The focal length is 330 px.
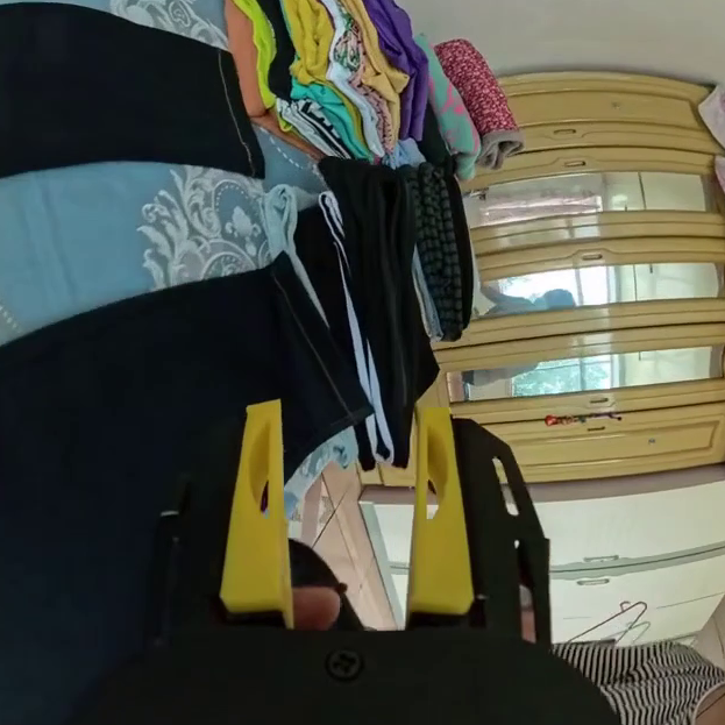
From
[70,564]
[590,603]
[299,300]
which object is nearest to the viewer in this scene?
[70,564]

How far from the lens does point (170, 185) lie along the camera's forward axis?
1.156 ft

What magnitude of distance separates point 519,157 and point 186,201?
1.72 metres

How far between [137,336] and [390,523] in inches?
97.65

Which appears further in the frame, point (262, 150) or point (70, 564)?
point (262, 150)

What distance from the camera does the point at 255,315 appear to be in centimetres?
45.4

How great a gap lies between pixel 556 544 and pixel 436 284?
2.29 m

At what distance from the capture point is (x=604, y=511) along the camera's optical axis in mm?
1820

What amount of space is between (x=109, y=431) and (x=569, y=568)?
124.84 inches

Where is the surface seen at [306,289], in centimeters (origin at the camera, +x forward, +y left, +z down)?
(50.5, 8.5, -11.6)

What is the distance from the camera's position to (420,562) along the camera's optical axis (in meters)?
0.06

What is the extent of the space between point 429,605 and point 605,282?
6.730ft

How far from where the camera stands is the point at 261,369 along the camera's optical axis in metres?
0.44

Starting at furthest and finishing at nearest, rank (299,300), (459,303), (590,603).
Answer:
(590,603)
(459,303)
(299,300)

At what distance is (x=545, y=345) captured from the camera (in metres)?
1.72

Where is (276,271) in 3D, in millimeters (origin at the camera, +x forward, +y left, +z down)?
(497, 132, -144)

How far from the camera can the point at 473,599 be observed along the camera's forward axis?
57 mm

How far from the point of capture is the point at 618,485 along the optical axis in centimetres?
179.2

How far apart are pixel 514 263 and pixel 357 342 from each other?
145.8 cm

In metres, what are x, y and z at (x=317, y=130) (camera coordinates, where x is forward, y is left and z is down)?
(0.604, 0.086, -0.492)

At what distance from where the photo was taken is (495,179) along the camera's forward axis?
1.53m

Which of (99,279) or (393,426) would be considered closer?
(99,279)

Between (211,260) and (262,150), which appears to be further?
(262,150)
